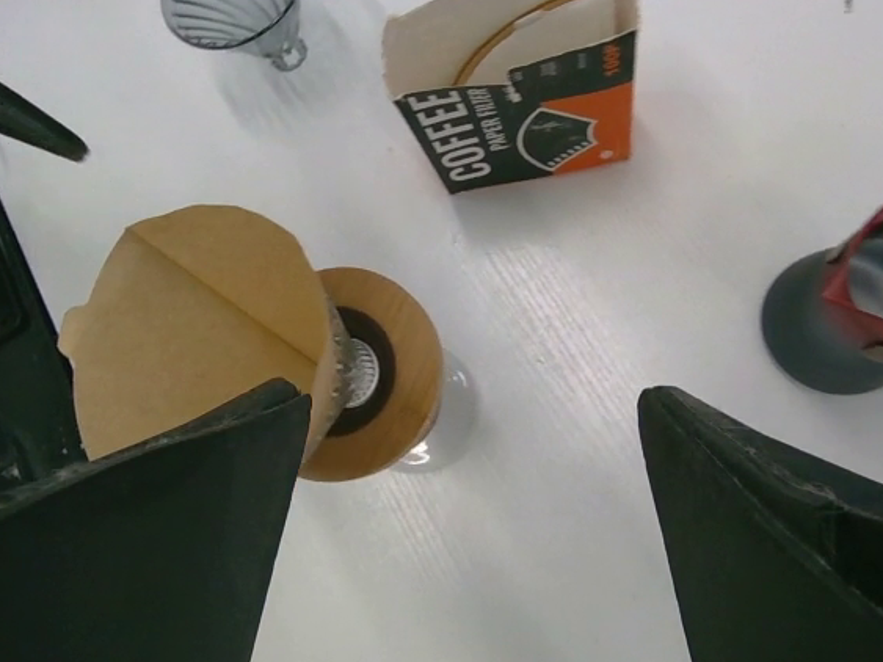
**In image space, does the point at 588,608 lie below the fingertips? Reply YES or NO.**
YES

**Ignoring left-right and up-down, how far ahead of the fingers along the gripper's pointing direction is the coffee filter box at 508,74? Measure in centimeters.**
22.0 centimetres

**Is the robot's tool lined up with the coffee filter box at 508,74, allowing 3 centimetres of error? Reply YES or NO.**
NO

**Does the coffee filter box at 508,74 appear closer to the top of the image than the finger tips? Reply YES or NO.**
YES

